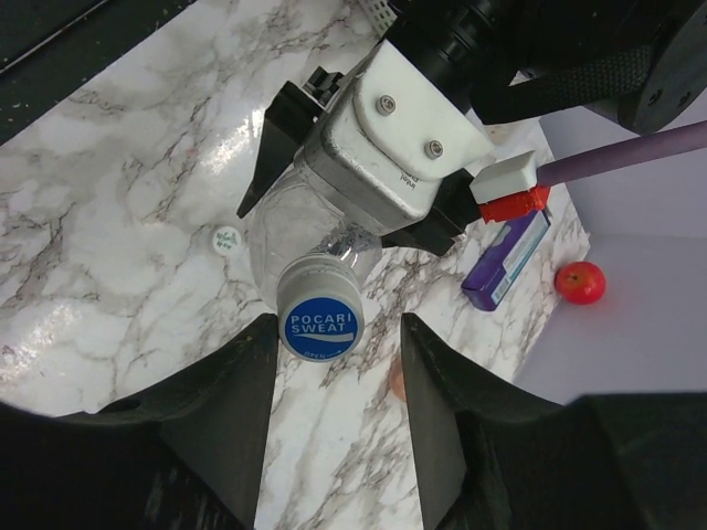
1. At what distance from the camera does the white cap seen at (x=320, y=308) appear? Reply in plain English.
The distance between the lens and the white cap seen at (x=320, y=308) is 14.1 cm.
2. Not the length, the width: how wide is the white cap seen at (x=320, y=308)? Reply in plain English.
The white cap seen at (x=320, y=308) has a width of 2.7 cm.
